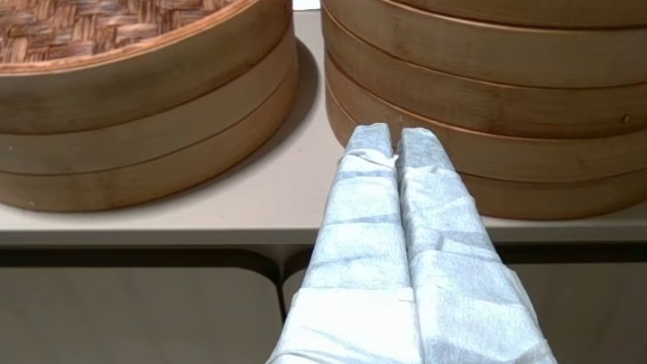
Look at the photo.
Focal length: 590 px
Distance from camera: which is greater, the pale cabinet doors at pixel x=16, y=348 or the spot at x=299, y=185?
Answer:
The pale cabinet doors at pixel x=16, y=348.
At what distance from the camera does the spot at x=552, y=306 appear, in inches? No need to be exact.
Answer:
16 in.
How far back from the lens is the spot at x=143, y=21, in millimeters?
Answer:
359 mm.
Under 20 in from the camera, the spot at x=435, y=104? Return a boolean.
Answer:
True
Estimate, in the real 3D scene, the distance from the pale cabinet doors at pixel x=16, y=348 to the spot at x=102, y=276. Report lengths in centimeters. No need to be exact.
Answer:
13 cm.
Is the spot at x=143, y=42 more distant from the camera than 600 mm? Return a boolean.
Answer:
False
